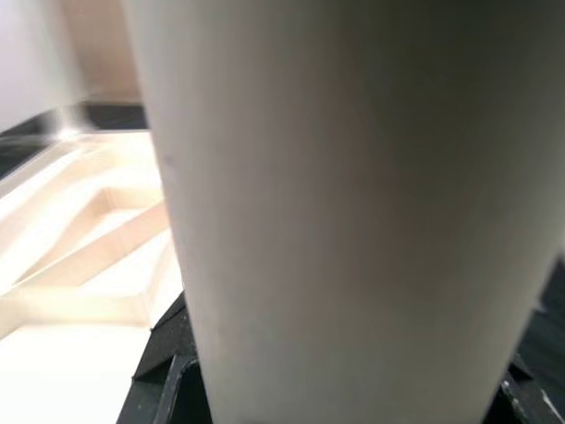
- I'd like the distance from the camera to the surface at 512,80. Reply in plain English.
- In this image, the depth of the surface at 512,80 is roughly 3 centimetres.
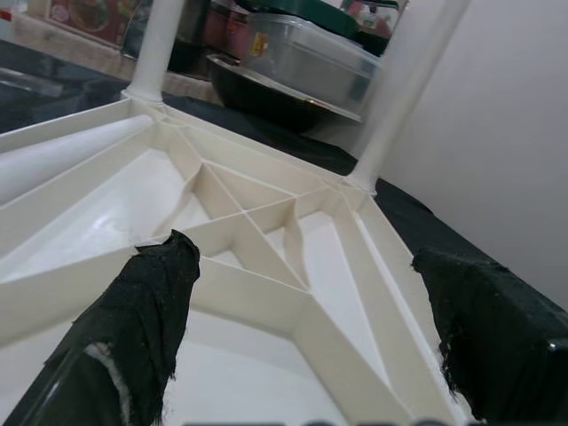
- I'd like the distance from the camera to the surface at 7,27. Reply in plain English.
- In this image, the depth of the surface at 7,27 is roughly 69 centimetres.
